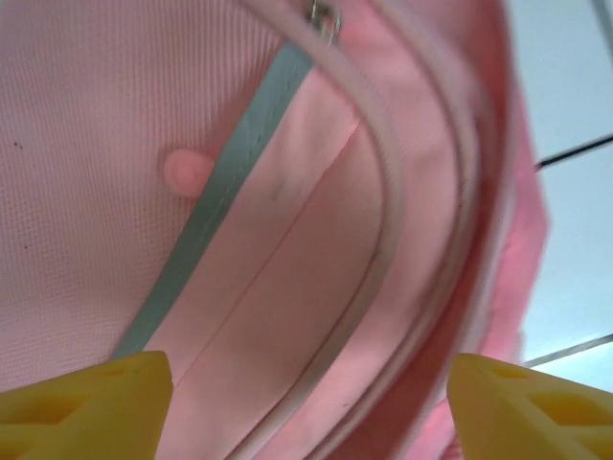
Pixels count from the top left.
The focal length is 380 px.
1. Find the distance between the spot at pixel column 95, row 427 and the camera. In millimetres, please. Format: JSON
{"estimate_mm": 63}
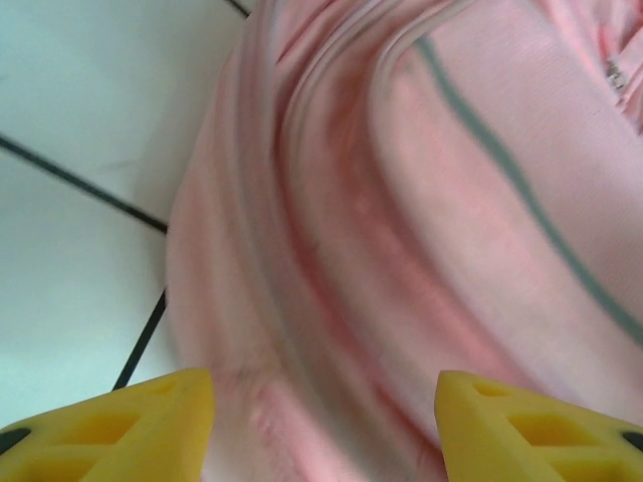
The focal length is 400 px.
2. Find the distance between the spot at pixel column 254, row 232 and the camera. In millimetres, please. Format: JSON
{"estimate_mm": 139}
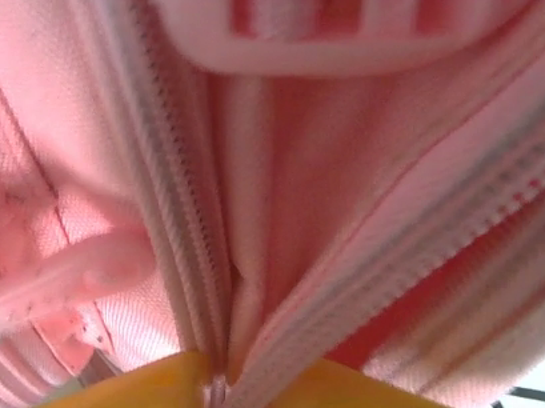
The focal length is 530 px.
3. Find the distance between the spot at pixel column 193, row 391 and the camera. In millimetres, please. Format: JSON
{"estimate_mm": 74}
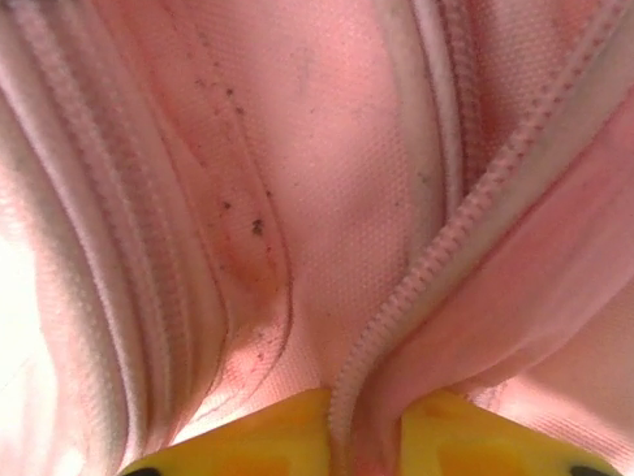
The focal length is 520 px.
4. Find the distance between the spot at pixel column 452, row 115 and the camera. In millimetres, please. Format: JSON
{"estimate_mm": 82}
